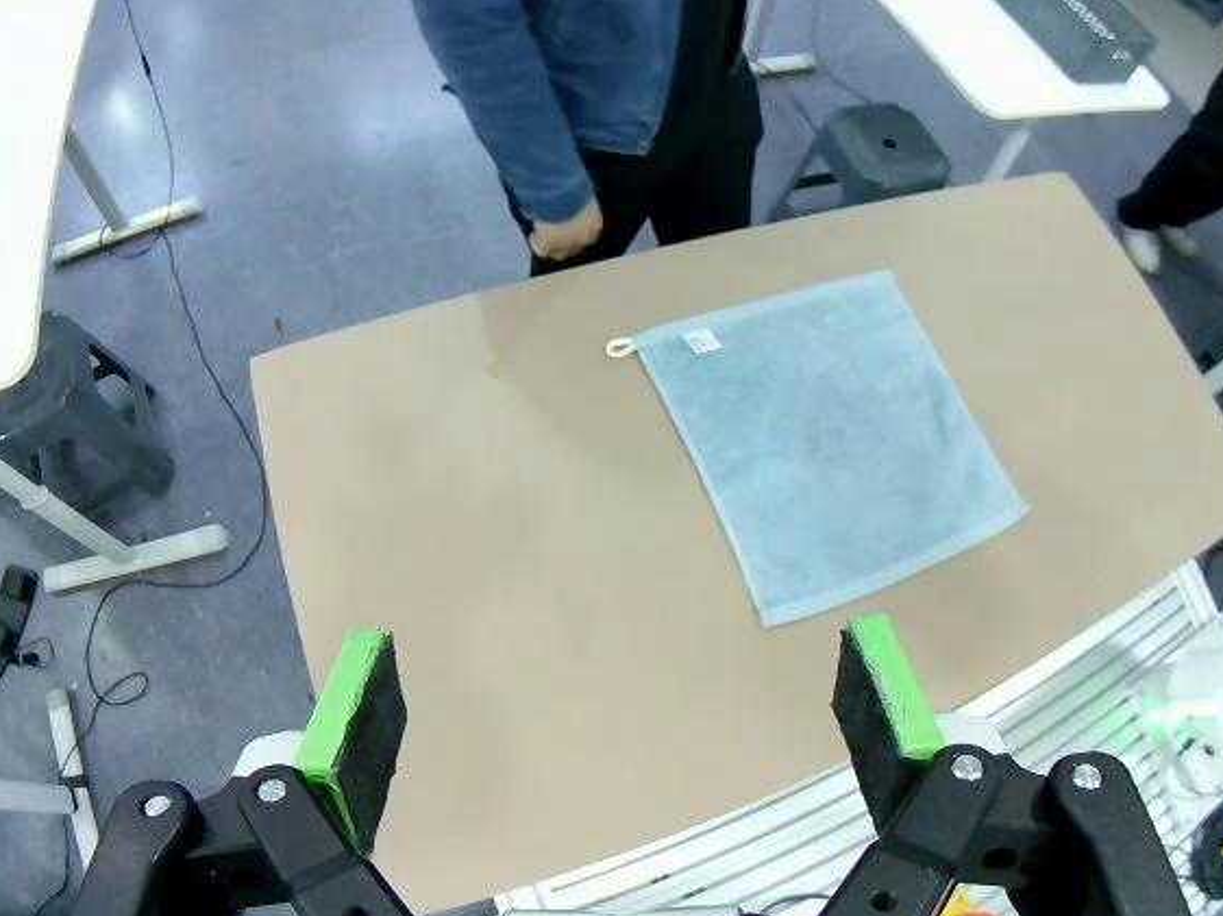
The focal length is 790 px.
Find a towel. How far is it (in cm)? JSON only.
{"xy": [849, 468], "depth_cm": 81.3}
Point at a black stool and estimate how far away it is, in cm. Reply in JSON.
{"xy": [51, 418], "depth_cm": 125.7}
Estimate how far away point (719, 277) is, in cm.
90.6
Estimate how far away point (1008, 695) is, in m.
0.853
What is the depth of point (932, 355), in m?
0.886
